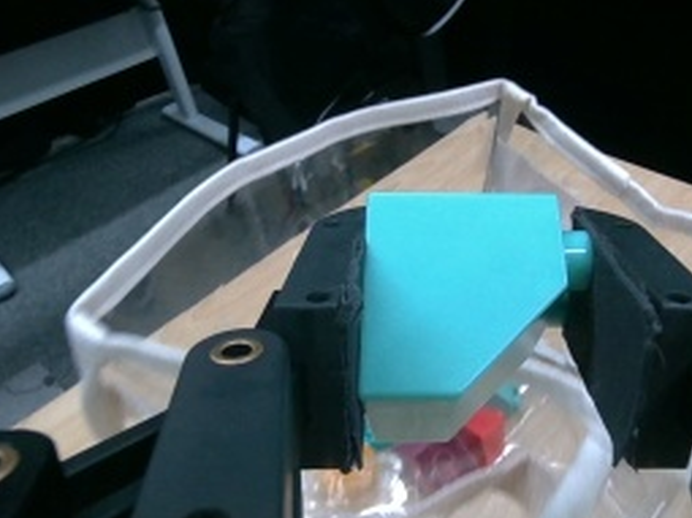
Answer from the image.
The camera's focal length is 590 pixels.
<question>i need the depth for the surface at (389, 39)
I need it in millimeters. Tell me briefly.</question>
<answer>The surface at (389, 39) sits 1158 mm from the camera.</answer>
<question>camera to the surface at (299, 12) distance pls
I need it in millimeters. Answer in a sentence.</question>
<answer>The picture puts the surface at (299, 12) at a depth of 1041 mm.</answer>
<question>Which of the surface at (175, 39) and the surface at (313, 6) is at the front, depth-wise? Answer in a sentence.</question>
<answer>Of the surface at (175, 39) and the surface at (313, 6), nearest the camera position is the surface at (313, 6).</answer>
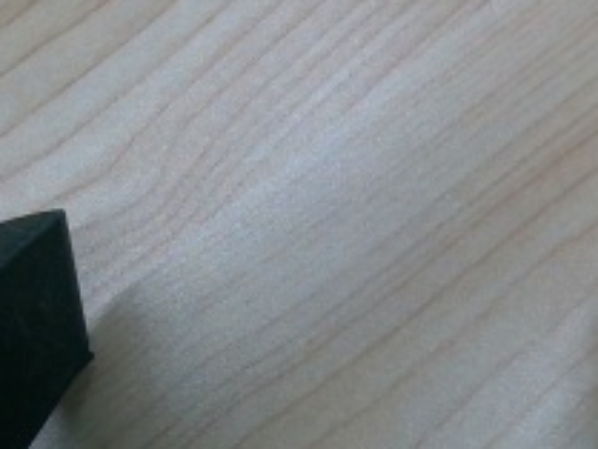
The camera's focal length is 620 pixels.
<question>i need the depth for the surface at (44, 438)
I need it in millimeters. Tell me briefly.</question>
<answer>The surface at (44, 438) sits 91 mm from the camera.</answer>
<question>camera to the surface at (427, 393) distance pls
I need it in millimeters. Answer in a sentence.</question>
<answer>The picture puts the surface at (427, 393) at a depth of 90 mm.</answer>
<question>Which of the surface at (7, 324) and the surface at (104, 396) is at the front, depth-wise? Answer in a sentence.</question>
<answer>Of the surface at (7, 324) and the surface at (104, 396), nearest the camera position is the surface at (7, 324).</answer>
